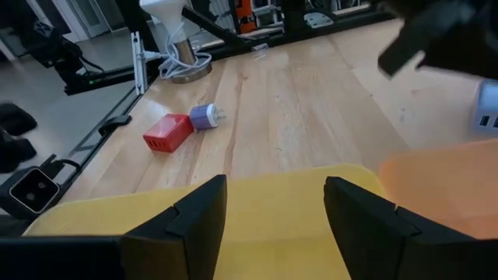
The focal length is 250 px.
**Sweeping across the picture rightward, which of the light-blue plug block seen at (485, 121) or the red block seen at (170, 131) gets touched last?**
the light-blue plug block

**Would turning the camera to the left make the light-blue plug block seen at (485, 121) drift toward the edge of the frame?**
yes

